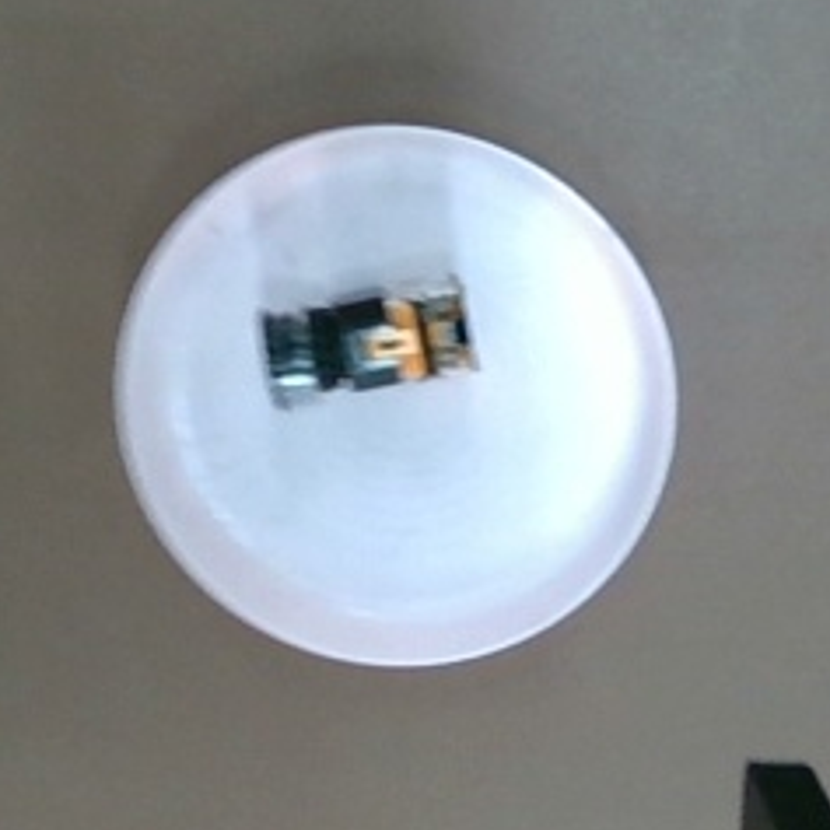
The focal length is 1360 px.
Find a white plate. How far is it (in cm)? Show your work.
Position in the image: (411, 523)
Endpoints: (117, 395), (674, 395)
Size in the image = 674 - 117 = 557 px
True size ≈ 18.7 cm
Depth = focal length * true size / size in the image = 1360 * 18.7 / 557 = 45.7 cm
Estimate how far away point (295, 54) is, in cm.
45.1
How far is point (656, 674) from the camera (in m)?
0.478
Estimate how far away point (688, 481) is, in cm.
46.6
